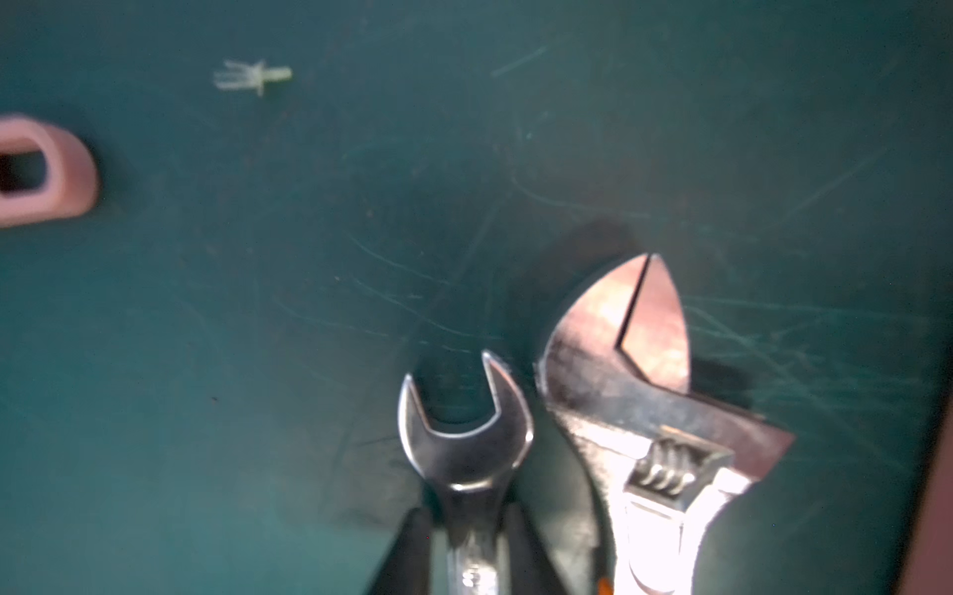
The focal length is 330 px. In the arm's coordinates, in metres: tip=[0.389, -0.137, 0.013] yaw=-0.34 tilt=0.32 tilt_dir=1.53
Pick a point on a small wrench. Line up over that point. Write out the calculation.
Small wrench: at (468, 463)
Going straight down, the gripper lands at: (472, 498)
Gap right in the image ≈ 0.000 m
Gap up in the image ≈ 0.015 m
Image right, in the arm's axes = (cos(yaw), sin(yaw)) = (cos(-0.34), sin(-0.34)) = (0.943, -0.333)
Image up, in the arm's axes = (-sin(yaw), cos(yaw)) = (0.333, 0.943)
Move = gap right · image right + gap up · image up = 0.000 · (0.943, -0.333) + 0.015 · (0.333, 0.943) = (0.005, 0.014) m
Target = tip + move = (0.389, -0.137) + (0.005, 0.014) = (0.394, -0.123) m
Length of the move = √(0.005² + 0.014²) = 0.015 m
Lined up before the move (within 0.02 m)? 0.015 < 0.02, so yes
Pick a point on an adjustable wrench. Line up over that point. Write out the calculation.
Adjustable wrench: at (673, 451)
Going straight down, the gripper lands at: (472, 498)
Gap right in the image ≈ 0.047 m
Gap up in the image ≈ 0.023 m
Image right, in the arm's axes = (cos(yaw), sin(yaw)) = (cos(-0.34), sin(-0.34)) = (0.943, -0.333)
Image up, in the arm's axes = (-sin(yaw), cos(yaw)) = (0.333, 0.943)
Move = gap right · image right + gap up · image up = 0.047 · (0.943, -0.333) + 0.023 · (0.333, 0.943) = (0.052, 0.006) m
Target = tip + move = (0.389, -0.137) + (0.052, 0.006) = (0.441, -0.131) m
Length of the move = √(0.052² + 0.006²) = 0.052 m
Lined up before the move (within 0.02 m)? 0.052 ≥ 0.02, so no
